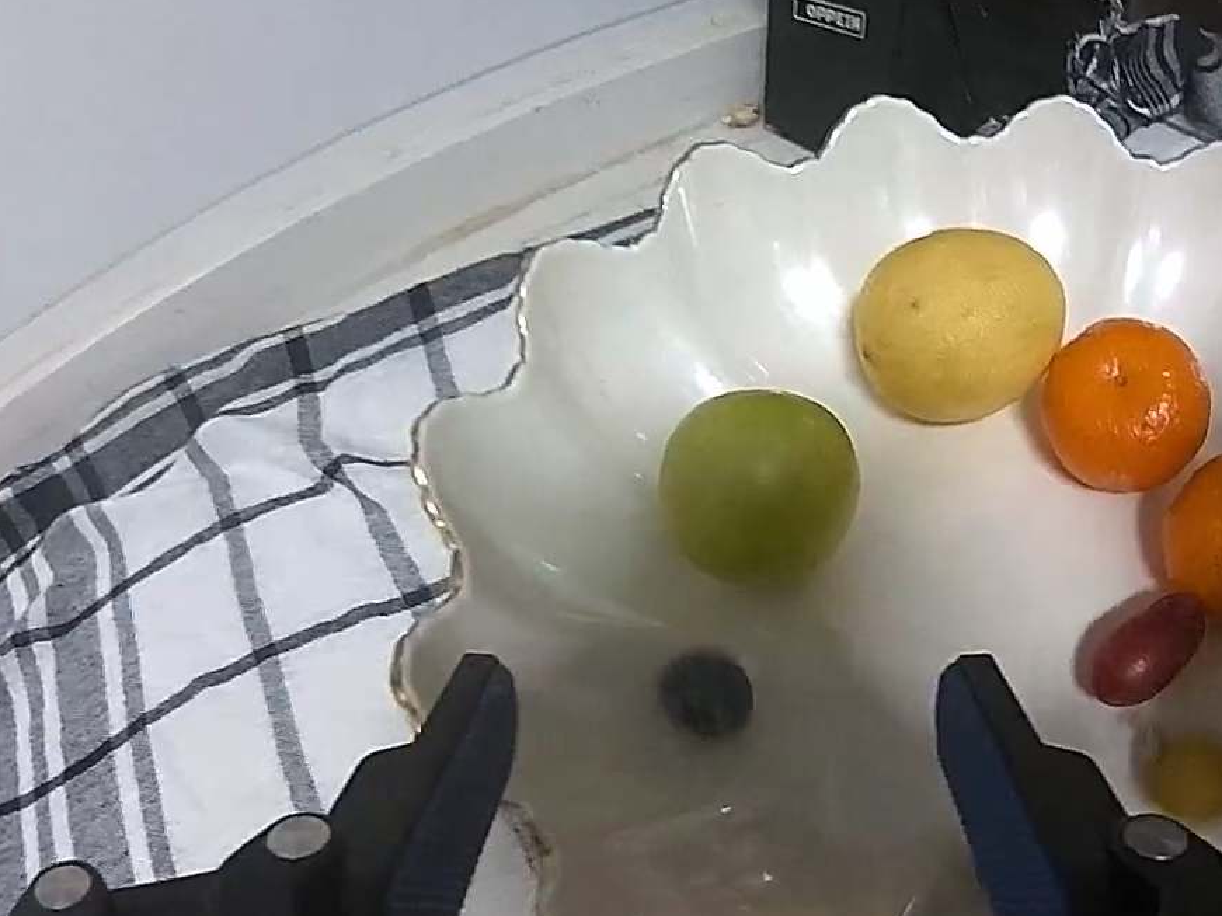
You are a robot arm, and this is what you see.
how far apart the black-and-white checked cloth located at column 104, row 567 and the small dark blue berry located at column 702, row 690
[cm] Best guess: 23.6 cm.
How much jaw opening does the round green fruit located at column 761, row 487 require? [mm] My estimate is 48 mm.
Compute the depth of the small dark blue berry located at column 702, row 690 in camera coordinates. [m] Around 0.193 m.
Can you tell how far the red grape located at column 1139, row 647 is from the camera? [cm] Roughly 18.0 cm from the viewpoint.
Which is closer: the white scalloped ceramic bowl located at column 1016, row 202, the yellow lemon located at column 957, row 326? Should be the yellow lemon.
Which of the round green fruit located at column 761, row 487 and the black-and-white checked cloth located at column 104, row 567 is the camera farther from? It's the black-and-white checked cloth.
